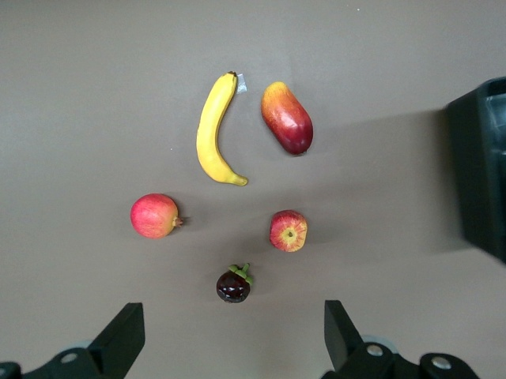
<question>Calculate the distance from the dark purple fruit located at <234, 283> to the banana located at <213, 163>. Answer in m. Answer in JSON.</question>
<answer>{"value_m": 0.214}</answer>
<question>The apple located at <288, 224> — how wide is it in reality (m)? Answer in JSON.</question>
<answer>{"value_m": 0.059}</answer>
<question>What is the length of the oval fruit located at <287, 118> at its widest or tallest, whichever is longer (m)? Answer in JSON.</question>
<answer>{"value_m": 0.117}</answer>
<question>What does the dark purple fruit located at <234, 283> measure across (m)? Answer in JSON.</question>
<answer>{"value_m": 0.062}</answer>
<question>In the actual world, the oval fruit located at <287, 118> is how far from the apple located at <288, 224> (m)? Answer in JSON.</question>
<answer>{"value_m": 0.169}</answer>
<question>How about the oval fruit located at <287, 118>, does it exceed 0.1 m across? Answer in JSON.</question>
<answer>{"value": false}</answer>
